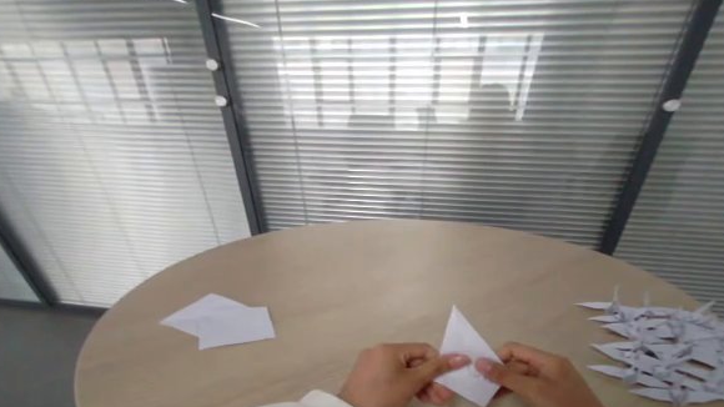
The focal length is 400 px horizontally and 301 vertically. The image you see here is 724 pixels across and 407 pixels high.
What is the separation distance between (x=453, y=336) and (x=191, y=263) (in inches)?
20.65

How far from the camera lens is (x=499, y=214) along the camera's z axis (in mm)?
1736

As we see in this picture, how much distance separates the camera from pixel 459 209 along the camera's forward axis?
1.808m

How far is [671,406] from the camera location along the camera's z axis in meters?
0.314

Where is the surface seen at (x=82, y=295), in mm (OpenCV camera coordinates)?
(-1323, 577, 1907)

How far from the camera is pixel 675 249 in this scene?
3.438ft

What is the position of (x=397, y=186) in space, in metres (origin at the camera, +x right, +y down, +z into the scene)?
(0.175, -0.107, 2.048)

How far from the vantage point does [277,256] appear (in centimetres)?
74.4

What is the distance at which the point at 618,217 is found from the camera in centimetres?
110.0

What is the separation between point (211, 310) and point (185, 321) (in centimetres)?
3.8

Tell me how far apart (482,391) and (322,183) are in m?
1.819

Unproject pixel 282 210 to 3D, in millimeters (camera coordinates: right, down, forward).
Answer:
(-259, 33, 1364)

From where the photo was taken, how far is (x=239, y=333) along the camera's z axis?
1.546ft

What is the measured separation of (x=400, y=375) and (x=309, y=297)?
1.024ft

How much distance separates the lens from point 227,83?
1229 mm

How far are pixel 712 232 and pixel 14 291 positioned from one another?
9.237 ft

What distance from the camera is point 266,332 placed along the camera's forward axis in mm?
478
